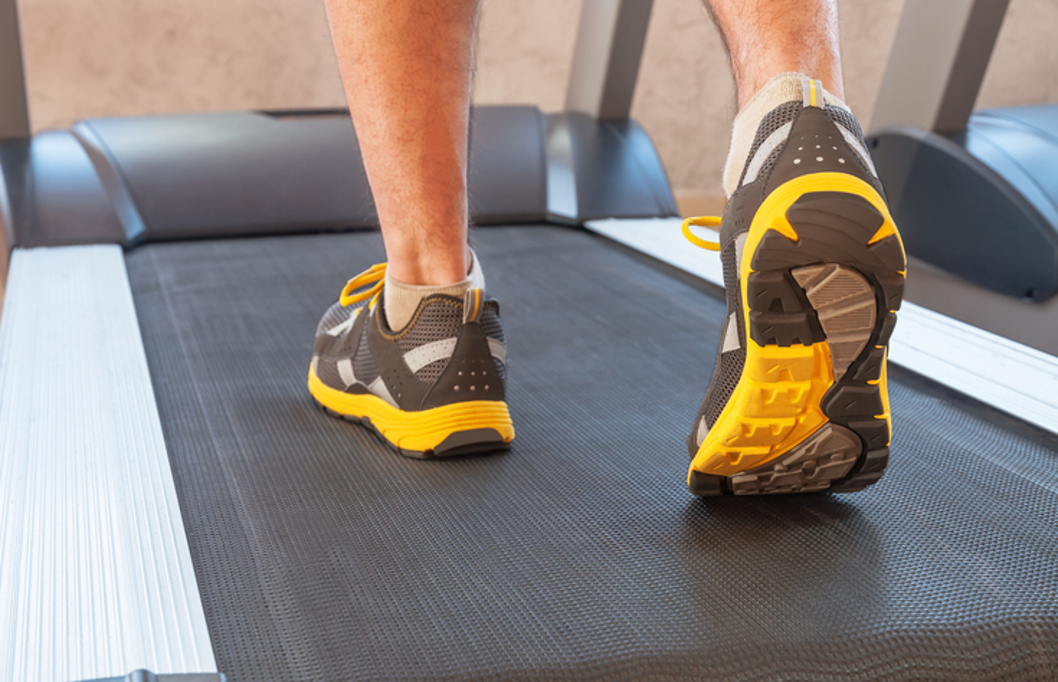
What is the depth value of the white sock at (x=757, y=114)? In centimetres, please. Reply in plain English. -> The distance from the camera to the white sock at (x=757, y=114) is 85.7 cm.
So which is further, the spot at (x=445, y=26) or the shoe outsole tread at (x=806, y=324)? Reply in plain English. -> Of the spot at (x=445, y=26) and the shoe outsole tread at (x=806, y=324), the more remote from the camera is the spot at (x=445, y=26).
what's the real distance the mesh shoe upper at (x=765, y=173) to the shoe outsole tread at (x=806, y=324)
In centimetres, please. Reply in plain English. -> From the mesh shoe upper at (x=765, y=173) to the shoe outsole tread at (x=806, y=324) it is 9.9 cm.
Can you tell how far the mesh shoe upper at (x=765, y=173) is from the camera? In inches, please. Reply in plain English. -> The mesh shoe upper at (x=765, y=173) appears at a camera distance of 32.5 in.
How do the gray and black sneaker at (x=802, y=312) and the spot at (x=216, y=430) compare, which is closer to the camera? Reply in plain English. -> Between the gray and black sneaker at (x=802, y=312) and the spot at (x=216, y=430), the lens is nearest to the gray and black sneaker at (x=802, y=312).
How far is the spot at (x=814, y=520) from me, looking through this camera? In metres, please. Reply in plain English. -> The range from the camera to the spot at (x=814, y=520) is 0.911 m.
